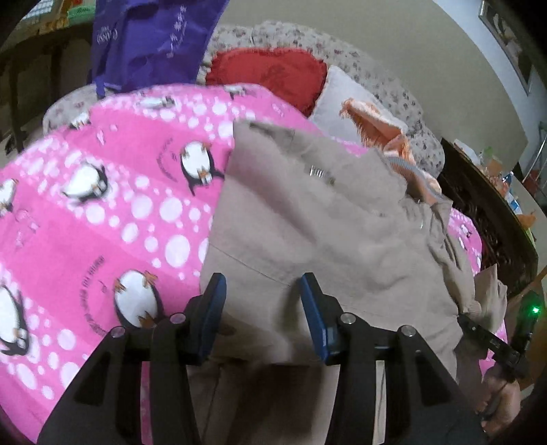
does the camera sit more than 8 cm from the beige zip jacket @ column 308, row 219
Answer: yes
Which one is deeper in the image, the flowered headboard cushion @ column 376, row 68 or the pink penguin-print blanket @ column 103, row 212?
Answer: flowered headboard cushion
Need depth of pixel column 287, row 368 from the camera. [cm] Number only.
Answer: 10.6
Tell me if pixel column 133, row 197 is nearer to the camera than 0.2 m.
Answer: yes
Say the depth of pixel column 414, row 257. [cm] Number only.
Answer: 18.5
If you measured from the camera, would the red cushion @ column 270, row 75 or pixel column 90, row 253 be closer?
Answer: pixel column 90, row 253
